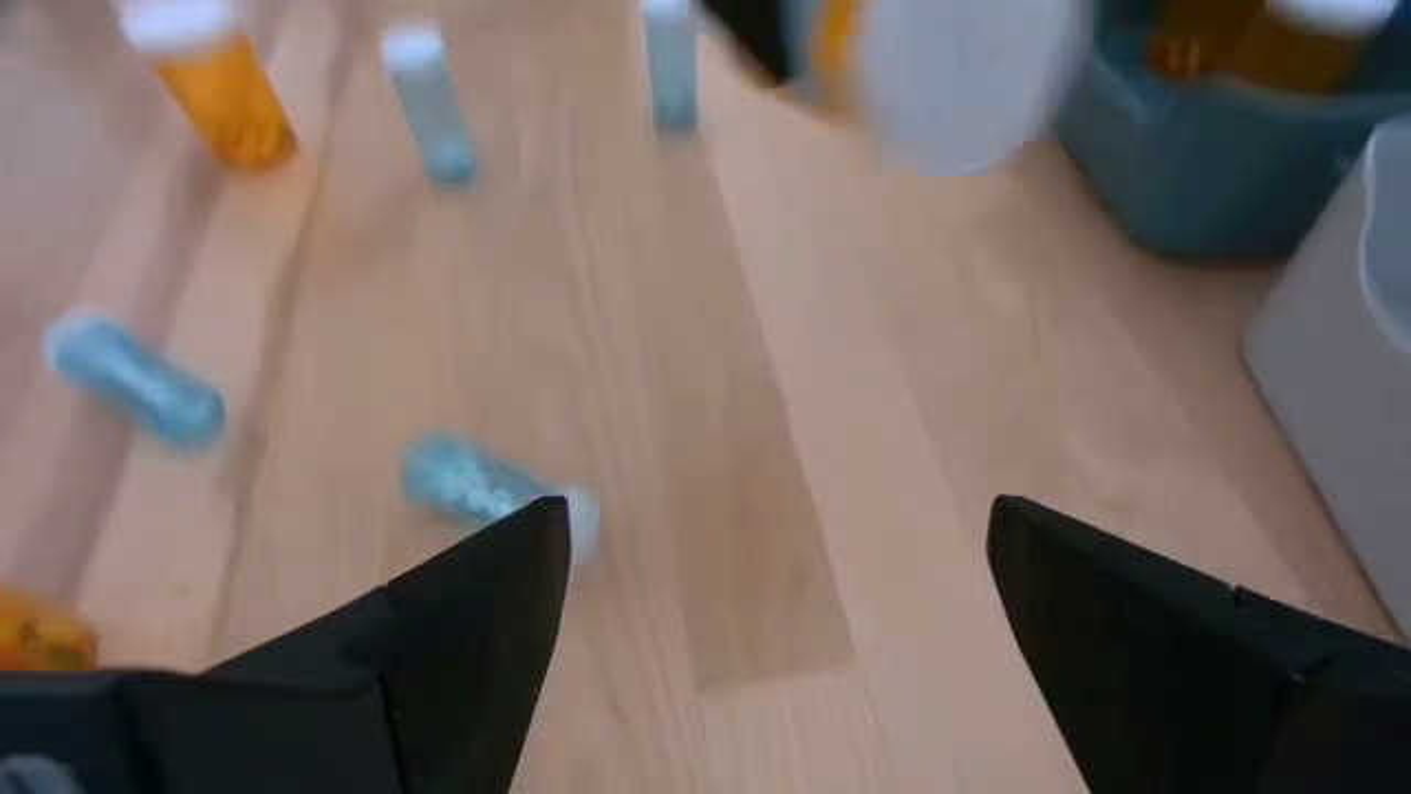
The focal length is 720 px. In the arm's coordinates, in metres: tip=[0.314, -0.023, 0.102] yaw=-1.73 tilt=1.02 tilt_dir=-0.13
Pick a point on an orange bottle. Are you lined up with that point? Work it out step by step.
Orange bottle: pixel (184, 31)
Going straight down, the gripper lands at: (762, 717)
Offset right in the picture ≈ -0.236 m
Offset up in the picture ≈ 0.256 m
Picture right, in the arm's axes = (cos(yaw), sin(yaw)) = (cos(-1.73), sin(-1.73)) = (-0.159, -0.987)
Picture up, in the arm's axes = (-sin(yaw), cos(yaw)) = (0.987, -0.159)
Move = offset right × picture right + offset up × picture up = -0.236 × (-0.159, -0.987) + 0.256 × (0.987, -0.159) = (0.290, 0.192) m
Target = tip + move = (0.314, -0.023) + (0.290, 0.192) = (0.604, 0.169) m
Distance to move = √(0.290² + 0.192²) = 0.348 m
Lined up (within 0.02 m)? 0.348 ≥ 0.02, so no
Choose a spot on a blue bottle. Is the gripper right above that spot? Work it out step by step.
Blue bottle: pixel (100, 360)
Going straight down, the gripper lands at: (762, 717)
Offset right in the picture ≈ -0.230 m
Offset up in the picture ≈ 0.112 m
Picture right, in the arm's axes = (cos(yaw), sin(yaw)) = (cos(-1.73), sin(-1.73)) = (-0.159, -0.987)
Picture up, in the arm's axes = (-sin(yaw), cos(yaw)) = (0.987, -0.159)
Move = offset right × picture right + offset up × picture up = -0.230 × (-0.159, -0.987) + 0.112 × (0.987, -0.159) = (0.147, 0.209) m
Target = tip + move = (0.314, -0.023) + (0.147, 0.209) = (0.461, 0.186) m
Distance to move = √(0.147² + 0.209²) = 0.256 m
Lined up (within 0.02 m)? 0.256 ≥ 0.02, so no
